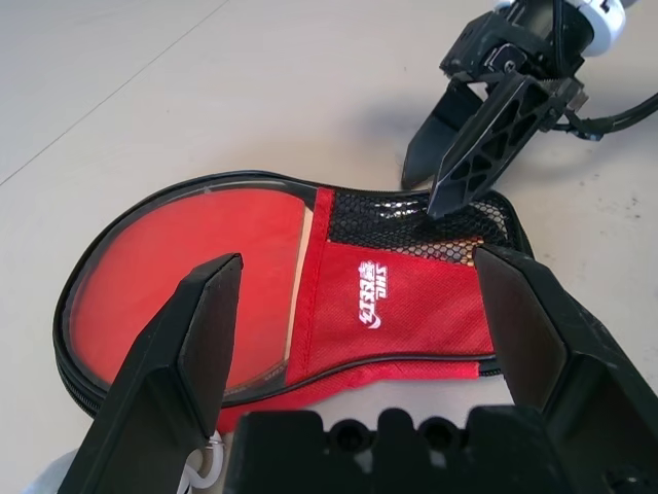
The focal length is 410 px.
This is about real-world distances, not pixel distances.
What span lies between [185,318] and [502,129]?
0.652 feet

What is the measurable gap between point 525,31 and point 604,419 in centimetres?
22.7

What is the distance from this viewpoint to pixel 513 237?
9.60 inches

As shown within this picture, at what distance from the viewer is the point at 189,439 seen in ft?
0.285

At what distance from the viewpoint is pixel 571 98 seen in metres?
0.222

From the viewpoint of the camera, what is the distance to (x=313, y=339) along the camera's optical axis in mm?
221

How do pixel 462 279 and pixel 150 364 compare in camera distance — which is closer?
pixel 150 364

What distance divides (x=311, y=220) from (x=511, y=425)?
226 millimetres

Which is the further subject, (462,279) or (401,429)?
(462,279)

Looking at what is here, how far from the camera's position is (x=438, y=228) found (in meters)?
0.256

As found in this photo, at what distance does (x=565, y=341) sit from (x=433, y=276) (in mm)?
157

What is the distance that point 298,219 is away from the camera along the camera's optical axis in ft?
0.931

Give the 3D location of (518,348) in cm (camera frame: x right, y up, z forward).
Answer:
(4.3, -2.3, 9.3)

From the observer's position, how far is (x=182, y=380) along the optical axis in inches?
3.09

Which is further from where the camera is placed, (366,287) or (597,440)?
(366,287)

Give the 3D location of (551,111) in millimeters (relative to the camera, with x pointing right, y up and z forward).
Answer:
(122, 76, 222)

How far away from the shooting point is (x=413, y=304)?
0.737 feet
